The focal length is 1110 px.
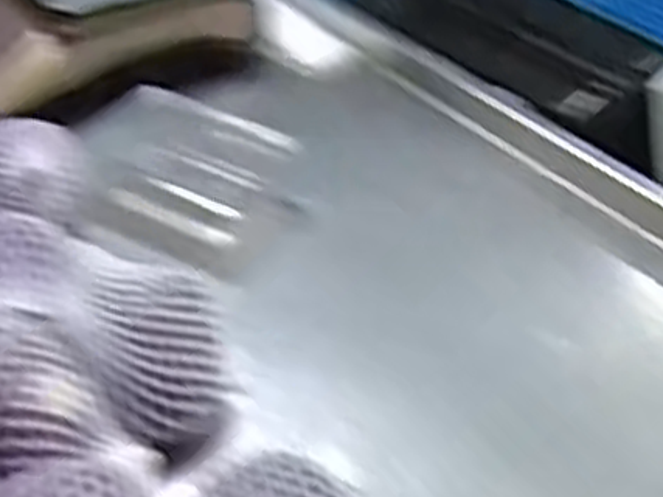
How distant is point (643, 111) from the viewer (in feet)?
7.493

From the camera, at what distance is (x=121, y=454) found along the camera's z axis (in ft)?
2.345

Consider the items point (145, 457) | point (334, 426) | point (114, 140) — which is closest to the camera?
point (145, 457)

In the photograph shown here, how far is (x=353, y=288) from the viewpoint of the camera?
3.194ft

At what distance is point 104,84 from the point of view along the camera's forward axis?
116.0 centimetres

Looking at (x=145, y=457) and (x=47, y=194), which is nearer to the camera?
(x=145, y=457)

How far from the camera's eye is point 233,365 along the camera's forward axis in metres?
0.856

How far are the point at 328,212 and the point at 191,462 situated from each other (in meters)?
0.334

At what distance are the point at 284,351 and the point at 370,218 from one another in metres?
0.202

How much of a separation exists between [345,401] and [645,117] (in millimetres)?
1597

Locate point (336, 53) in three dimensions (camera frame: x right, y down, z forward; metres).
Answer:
(0.004, -0.220, 1.254)

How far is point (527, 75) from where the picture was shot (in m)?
2.201

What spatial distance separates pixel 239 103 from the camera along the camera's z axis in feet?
4.079

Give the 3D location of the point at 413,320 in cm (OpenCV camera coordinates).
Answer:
(6.8, 6.1, 95.6)

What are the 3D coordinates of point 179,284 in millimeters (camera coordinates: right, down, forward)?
(-112, 27, 810)

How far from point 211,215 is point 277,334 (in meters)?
0.133

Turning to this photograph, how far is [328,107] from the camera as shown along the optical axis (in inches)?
49.16

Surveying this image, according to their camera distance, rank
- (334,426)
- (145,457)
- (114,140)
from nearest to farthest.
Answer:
1. (145,457)
2. (334,426)
3. (114,140)

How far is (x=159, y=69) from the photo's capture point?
46.66 inches

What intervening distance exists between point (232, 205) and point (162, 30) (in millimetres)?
276

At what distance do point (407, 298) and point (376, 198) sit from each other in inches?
5.44

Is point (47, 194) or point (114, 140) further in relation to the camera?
point (114, 140)

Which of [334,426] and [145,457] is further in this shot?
[334,426]
